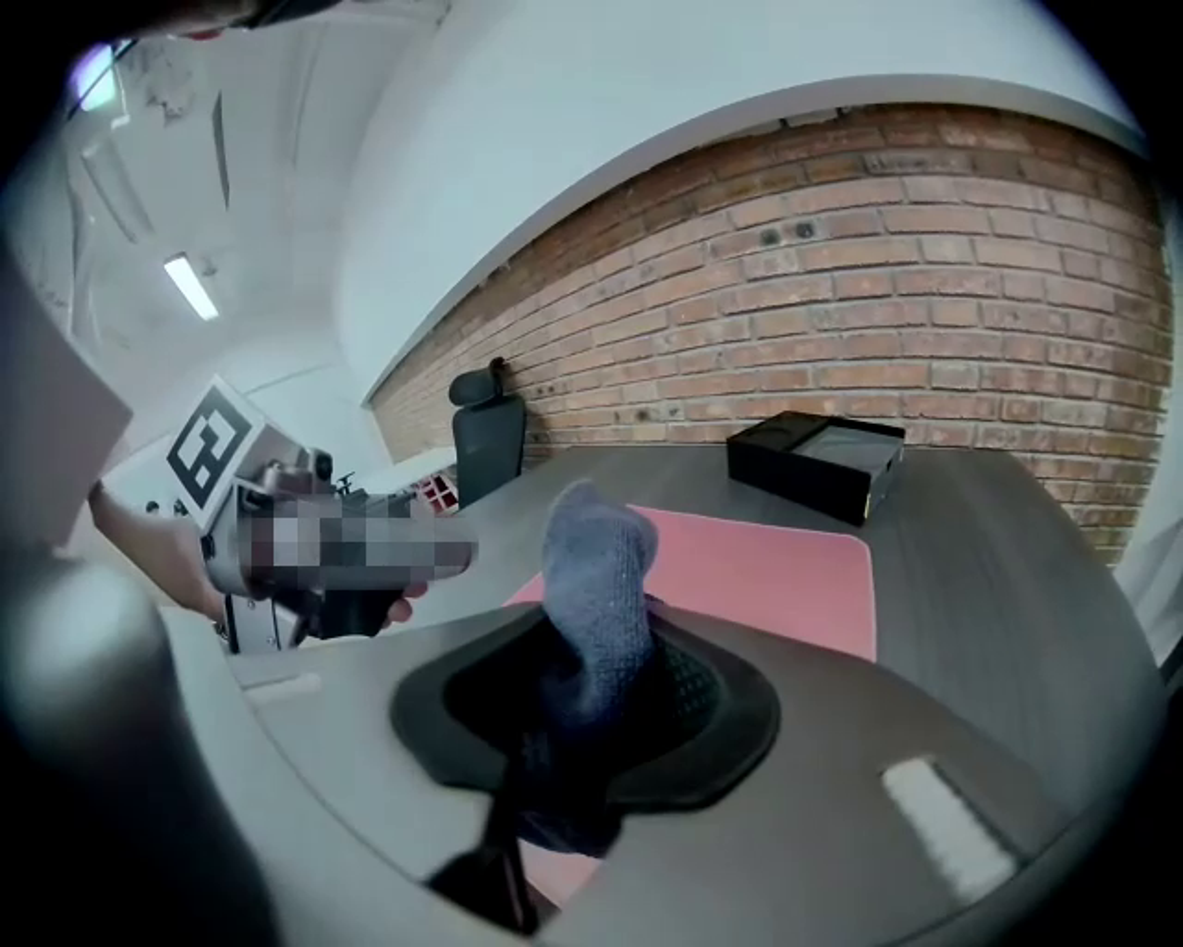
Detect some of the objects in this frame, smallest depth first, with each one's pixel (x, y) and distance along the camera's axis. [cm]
pink mat: [808, 587], 24.3 cm
black box: [838, 467], 29.7 cm
black office chair: [488, 422], 106.3 cm

